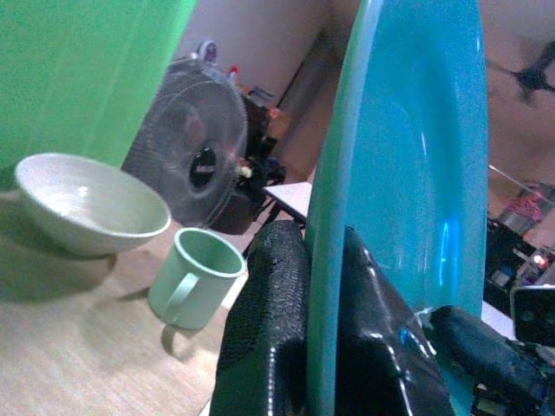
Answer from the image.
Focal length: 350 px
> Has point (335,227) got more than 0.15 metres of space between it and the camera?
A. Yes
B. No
B
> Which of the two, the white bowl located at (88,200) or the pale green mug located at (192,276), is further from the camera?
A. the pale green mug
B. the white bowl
B
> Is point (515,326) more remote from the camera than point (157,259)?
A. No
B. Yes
A
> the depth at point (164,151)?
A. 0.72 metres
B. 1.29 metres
A
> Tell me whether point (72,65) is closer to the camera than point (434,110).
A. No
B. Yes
A
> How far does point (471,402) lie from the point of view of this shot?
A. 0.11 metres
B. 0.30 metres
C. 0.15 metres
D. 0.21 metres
D
